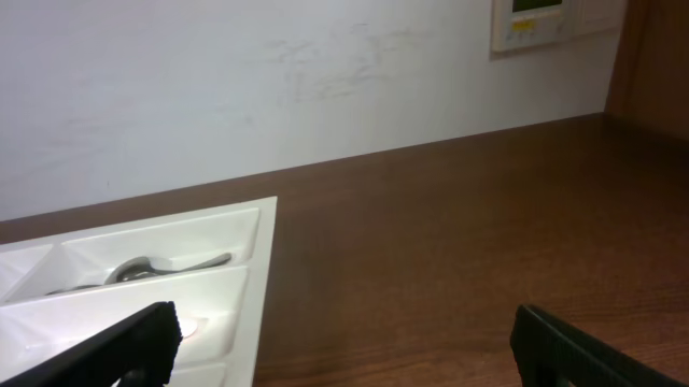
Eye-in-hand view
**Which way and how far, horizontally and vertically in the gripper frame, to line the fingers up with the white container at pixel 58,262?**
Left by 32.8 cm and down by 16.8 cm

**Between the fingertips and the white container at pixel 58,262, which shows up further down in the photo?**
The fingertips

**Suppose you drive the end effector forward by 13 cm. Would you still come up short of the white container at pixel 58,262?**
Yes

